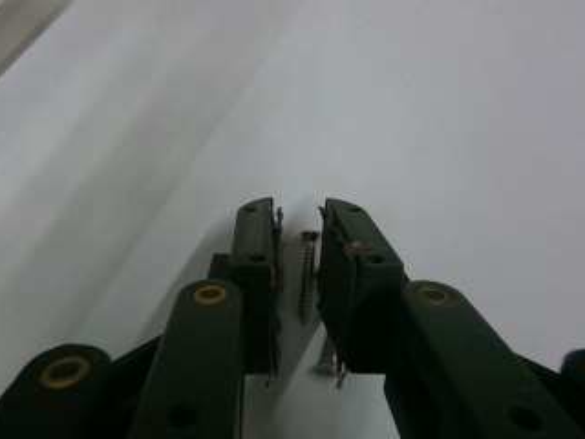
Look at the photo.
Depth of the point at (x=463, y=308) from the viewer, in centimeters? It's roughly 7.0 cm from the lens.
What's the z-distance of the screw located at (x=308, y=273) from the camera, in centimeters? 10.9 cm or so.
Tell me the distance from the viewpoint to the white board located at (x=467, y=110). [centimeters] The depth is 14.2 cm.
